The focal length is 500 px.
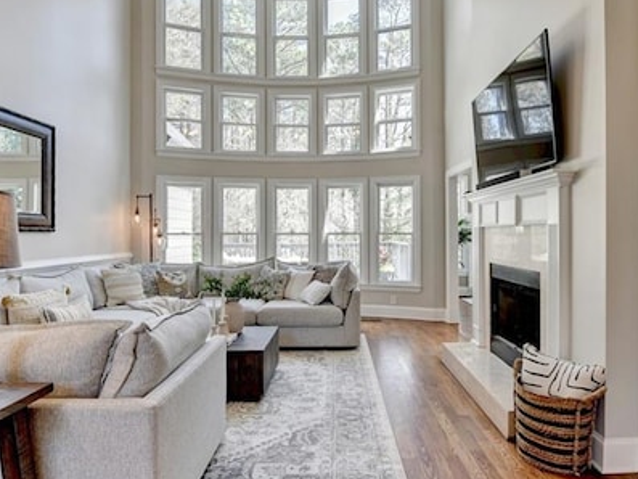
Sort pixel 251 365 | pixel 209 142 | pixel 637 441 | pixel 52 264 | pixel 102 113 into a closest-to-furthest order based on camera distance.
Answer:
pixel 637 441 < pixel 251 365 < pixel 52 264 < pixel 102 113 < pixel 209 142

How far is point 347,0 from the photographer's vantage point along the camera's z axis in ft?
25.2

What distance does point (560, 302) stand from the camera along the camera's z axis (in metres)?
2.97

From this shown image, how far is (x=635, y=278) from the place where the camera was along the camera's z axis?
8.18 ft

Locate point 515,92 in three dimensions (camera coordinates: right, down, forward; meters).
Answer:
(1.42, -1.06, 3.50)

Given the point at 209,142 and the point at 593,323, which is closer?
the point at 593,323

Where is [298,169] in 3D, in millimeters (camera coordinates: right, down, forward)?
(-301, -1081, 7777)

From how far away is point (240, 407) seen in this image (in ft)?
12.2

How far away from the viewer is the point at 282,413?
3.55m

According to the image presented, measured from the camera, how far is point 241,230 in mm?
7812

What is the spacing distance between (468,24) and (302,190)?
335cm

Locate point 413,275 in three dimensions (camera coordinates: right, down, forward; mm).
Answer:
(1401, 526, 7245)

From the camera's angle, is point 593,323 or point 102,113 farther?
point 102,113

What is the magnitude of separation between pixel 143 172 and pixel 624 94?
6421mm

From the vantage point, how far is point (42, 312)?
3726 mm

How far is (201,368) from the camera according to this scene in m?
2.45

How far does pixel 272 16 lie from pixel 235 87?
1238 millimetres

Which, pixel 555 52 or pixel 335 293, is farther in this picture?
pixel 335 293

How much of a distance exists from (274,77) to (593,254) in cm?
617

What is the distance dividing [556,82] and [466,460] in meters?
2.40

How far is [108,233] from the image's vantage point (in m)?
6.70

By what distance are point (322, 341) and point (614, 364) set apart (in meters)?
3.35

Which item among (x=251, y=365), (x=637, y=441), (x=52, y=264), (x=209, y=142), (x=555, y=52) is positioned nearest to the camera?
(x=637, y=441)
